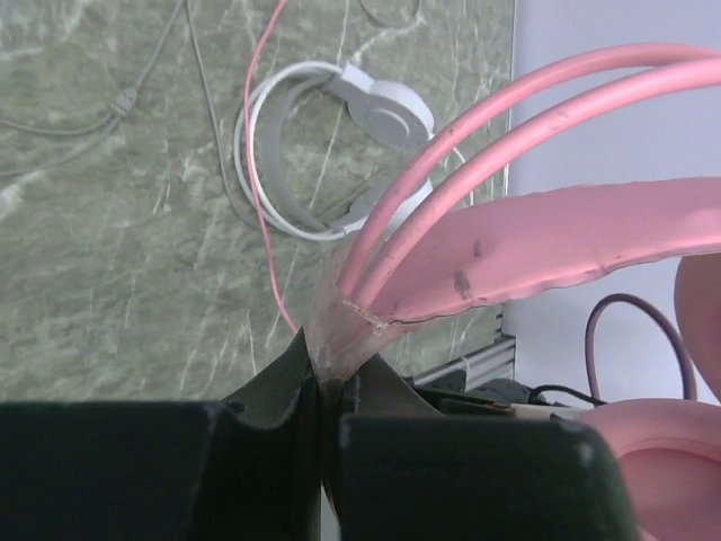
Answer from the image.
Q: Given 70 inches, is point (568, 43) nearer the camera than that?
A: Yes
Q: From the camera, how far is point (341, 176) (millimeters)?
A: I'd say 531 millimeters.
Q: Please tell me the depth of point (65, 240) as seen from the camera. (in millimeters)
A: About 342 millimeters.
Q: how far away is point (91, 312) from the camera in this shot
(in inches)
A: That's 14.2 inches.
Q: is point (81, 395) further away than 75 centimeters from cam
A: No
